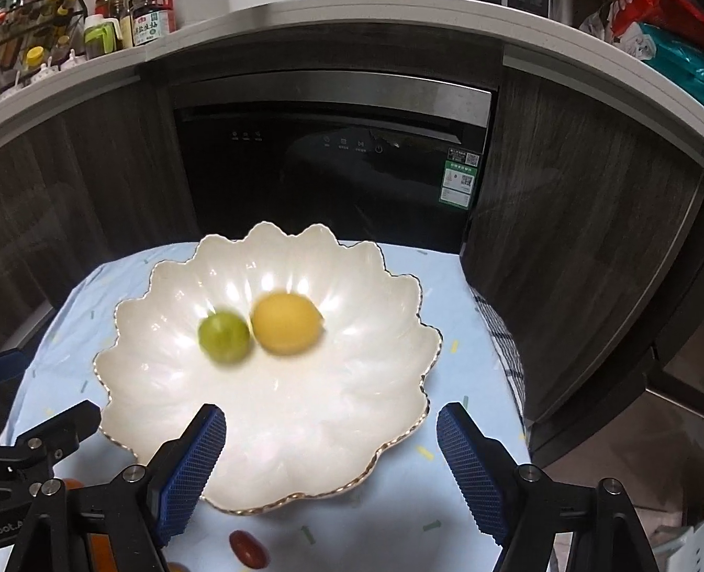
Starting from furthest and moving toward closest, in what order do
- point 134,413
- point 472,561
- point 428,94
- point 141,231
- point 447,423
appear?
point 141,231 → point 428,94 → point 134,413 → point 472,561 → point 447,423

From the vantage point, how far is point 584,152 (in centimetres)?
29.9

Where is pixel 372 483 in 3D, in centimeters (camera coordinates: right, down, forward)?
(1.8, 14.6, 20.8)

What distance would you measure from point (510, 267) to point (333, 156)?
31.6 cm

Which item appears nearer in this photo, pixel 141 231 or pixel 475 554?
pixel 475 554

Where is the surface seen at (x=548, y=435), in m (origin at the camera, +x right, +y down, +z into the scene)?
(0.451, 0.318, 0.570)

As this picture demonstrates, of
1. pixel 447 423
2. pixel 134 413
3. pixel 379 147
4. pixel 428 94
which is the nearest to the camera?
pixel 447 423

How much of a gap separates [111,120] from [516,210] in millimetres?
710

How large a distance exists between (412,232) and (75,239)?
618mm

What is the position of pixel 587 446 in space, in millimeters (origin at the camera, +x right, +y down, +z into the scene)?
(444, 275, 423)

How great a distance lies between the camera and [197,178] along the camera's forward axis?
2.021 ft

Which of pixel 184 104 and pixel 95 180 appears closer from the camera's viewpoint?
pixel 95 180

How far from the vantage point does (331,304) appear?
1.055ft

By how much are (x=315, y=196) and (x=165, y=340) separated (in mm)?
352

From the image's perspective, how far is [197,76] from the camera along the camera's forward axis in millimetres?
448

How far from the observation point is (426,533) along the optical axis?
17.6 centimetres

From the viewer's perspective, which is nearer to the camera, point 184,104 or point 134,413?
point 134,413

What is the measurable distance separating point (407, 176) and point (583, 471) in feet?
2.224

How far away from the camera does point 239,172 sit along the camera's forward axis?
1.851 feet

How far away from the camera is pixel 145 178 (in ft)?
1.849

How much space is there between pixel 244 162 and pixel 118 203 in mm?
281

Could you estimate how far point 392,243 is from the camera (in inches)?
20.74

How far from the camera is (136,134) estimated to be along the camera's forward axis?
1.639 ft
